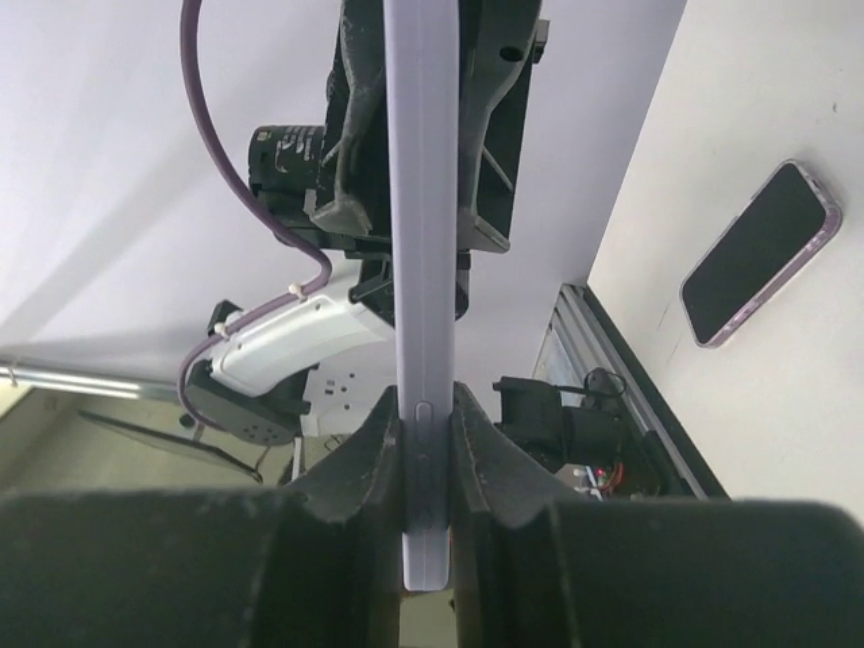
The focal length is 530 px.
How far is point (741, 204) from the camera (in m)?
0.434
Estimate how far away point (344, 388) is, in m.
0.501
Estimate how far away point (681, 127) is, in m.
0.549
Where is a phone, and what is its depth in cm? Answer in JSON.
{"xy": [793, 216], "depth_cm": 36.4}
